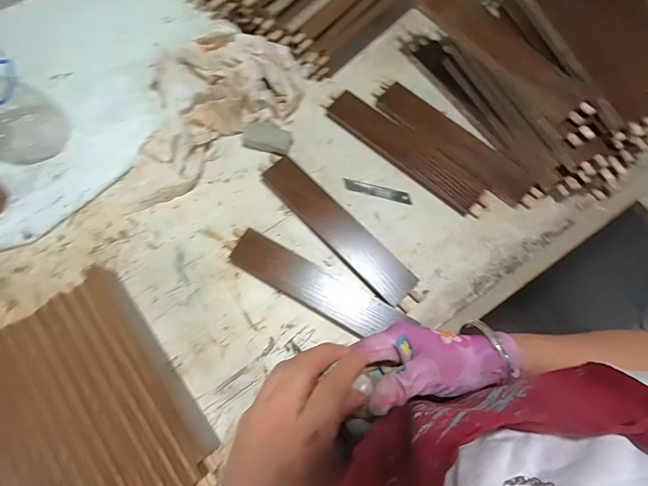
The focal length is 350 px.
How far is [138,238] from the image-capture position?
48.4cm

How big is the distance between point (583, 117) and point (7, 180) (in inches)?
30.30

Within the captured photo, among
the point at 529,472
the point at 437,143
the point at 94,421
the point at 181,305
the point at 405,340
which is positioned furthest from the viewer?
the point at 437,143

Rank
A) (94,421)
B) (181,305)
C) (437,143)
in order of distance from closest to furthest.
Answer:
1. (94,421)
2. (181,305)
3. (437,143)

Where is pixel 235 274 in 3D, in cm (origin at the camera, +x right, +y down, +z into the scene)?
(-11.9, 4.2, 47.0)

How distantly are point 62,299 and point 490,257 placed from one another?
541 mm

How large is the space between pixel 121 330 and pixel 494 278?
47.0 cm

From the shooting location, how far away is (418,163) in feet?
1.659

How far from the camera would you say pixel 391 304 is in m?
0.448

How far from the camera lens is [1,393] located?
1.247 ft

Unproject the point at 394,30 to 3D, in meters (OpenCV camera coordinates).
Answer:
(0.117, -0.351, 0.582)

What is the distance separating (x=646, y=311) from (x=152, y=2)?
1903 mm

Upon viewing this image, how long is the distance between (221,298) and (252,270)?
0.178 ft

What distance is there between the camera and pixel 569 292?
1.515 meters

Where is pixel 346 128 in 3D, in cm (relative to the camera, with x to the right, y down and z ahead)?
(3.3, -17.1, 52.8)

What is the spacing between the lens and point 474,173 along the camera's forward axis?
0.504 metres

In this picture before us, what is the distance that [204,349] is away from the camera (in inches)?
17.36

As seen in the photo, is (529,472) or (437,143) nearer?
(529,472)

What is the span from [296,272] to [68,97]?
450 millimetres

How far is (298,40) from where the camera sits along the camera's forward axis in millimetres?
539

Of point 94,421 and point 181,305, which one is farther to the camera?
point 181,305

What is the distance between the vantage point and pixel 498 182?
1.652 ft

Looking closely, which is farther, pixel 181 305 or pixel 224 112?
pixel 224 112
